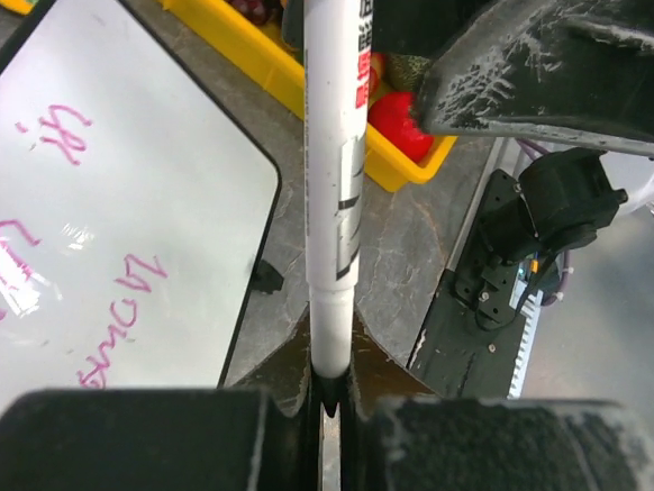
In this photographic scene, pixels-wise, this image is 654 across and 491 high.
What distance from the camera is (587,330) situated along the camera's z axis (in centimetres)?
52.5

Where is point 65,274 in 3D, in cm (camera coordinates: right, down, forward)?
(-13.8, 1.6, 23.5)

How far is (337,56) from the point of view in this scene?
2.62 inches

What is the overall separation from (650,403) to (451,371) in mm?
297

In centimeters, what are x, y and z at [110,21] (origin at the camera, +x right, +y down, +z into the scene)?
(-13.8, -14.3, 28.6)

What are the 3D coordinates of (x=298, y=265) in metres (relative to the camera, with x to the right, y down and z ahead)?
(-0.026, 0.019, 0.408)

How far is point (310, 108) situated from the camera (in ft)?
0.234

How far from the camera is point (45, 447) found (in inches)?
1.32

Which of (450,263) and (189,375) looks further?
(450,263)

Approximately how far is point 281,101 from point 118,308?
290mm

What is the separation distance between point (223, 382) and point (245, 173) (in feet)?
0.545

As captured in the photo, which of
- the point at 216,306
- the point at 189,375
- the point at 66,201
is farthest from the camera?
the point at 216,306

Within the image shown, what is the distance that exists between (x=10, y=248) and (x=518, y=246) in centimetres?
43.7

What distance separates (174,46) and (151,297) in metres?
0.290

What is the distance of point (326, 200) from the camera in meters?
0.077

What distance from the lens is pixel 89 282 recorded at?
24.6 cm

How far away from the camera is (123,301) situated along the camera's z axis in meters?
0.261

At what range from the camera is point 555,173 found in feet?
1.299

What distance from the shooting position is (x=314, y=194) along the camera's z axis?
0.077 meters

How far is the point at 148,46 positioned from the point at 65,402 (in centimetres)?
32.7

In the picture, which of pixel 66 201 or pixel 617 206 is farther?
pixel 617 206

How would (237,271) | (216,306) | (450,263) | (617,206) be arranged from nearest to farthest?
(216,306), (237,271), (617,206), (450,263)
